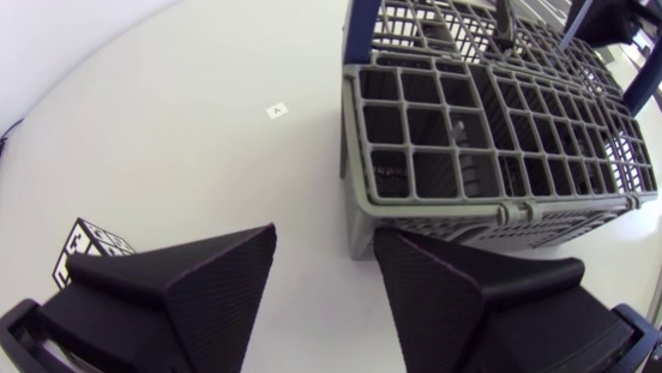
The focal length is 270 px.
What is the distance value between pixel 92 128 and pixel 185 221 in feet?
0.706

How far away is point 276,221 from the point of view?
0.202 metres

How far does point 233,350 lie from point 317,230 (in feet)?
0.441

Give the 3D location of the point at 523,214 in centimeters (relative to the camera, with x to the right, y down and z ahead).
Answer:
(7.5, 1.2, 8.7)

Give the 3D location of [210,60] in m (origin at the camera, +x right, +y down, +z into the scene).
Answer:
(-0.146, -0.150, 0.280)

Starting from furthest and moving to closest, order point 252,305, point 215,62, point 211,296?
point 215,62
point 252,305
point 211,296

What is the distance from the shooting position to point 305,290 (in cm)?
18.2

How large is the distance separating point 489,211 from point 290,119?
19.3 centimetres

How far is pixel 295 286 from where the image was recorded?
0.600 ft

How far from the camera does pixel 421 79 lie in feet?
0.389

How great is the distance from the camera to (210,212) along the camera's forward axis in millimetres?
204

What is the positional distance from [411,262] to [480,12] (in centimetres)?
17.6

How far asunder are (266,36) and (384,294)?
309 millimetres

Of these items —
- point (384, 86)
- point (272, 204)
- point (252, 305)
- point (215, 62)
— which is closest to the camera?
point (252, 305)

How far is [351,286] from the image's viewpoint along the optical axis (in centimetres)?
18.3

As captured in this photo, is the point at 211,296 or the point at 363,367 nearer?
the point at 211,296

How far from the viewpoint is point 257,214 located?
0.205 m

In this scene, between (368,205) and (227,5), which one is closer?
(368,205)

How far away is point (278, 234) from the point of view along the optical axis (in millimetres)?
198

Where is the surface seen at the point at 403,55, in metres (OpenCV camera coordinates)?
(0.036, -0.063, 0.117)

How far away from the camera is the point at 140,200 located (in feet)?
0.682

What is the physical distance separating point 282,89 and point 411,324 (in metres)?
0.242

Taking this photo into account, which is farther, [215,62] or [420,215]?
[215,62]
